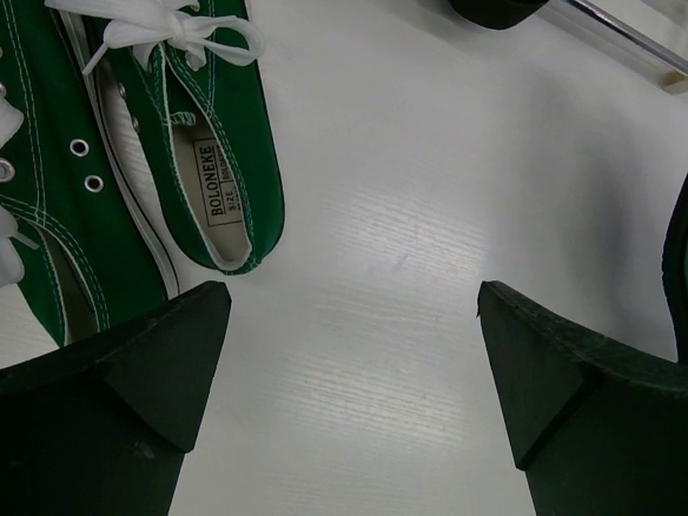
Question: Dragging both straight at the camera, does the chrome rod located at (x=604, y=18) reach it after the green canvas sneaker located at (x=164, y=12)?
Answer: Yes.

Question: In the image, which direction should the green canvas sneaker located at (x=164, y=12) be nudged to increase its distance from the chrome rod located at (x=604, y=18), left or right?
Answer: Left.

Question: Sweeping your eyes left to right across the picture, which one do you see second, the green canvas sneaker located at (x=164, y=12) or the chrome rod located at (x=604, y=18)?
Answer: The chrome rod.

